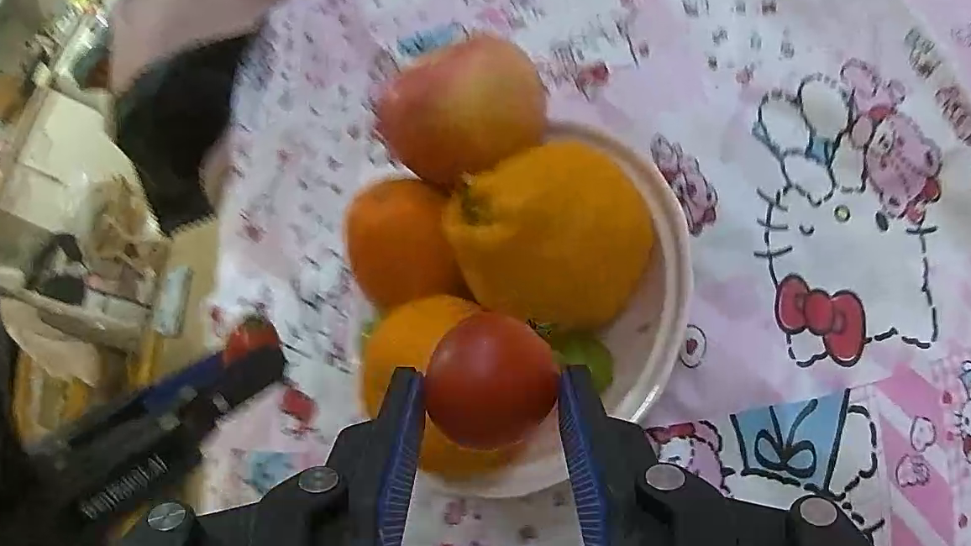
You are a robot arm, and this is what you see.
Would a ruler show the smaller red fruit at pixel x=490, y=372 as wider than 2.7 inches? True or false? false
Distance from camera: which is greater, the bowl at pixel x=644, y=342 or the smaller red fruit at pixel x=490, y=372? the bowl
